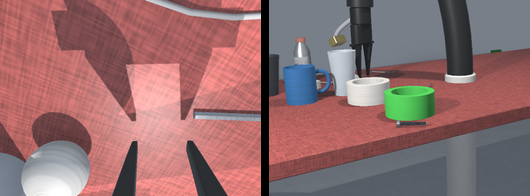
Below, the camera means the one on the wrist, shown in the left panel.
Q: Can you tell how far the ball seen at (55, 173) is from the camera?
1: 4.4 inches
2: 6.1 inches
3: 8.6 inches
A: 1
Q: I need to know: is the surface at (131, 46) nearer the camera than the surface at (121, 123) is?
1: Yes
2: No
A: 1
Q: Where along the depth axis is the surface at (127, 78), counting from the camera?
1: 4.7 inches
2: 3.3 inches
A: 1
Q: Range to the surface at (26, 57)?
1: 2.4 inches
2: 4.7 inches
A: 2
